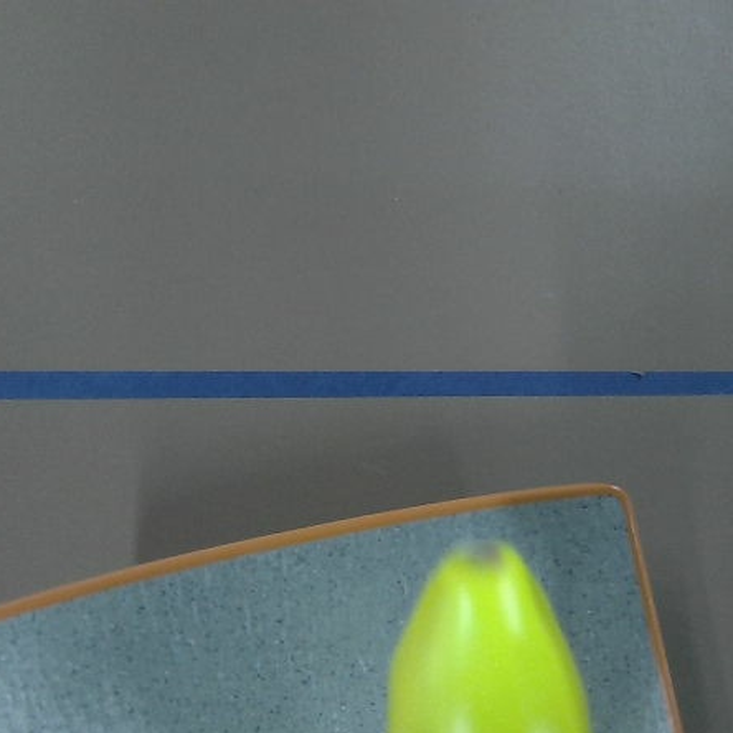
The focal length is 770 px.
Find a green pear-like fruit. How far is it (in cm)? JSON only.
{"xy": [489, 717], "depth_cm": 13.4}
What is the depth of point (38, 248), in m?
0.283
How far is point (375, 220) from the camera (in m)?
0.310
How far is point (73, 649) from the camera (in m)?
0.218
